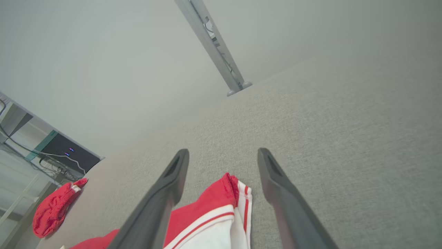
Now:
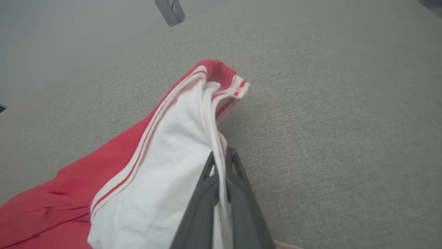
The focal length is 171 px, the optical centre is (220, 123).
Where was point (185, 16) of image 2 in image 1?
[244, 80]
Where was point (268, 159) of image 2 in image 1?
[369, 211]
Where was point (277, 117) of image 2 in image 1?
[368, 167]
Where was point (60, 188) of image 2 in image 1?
hidden
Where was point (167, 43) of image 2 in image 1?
[239, 104]
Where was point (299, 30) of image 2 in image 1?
[370, 83]
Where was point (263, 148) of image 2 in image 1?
[361, 200]
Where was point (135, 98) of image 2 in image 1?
[217, 150]
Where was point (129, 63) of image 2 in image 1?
[208, 121]
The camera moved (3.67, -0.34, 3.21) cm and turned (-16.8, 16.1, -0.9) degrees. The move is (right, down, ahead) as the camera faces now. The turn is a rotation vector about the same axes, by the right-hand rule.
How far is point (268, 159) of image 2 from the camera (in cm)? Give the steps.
In image 1: (369, 211)
Lens distortion: too large to triangulate
Depth by eye ≈ 15.0 cm
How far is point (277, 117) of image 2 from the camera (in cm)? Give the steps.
In image 1: (368, 167)
Lens distortion: too large to triangulate
Depth by eye ≈ 16.6 cm
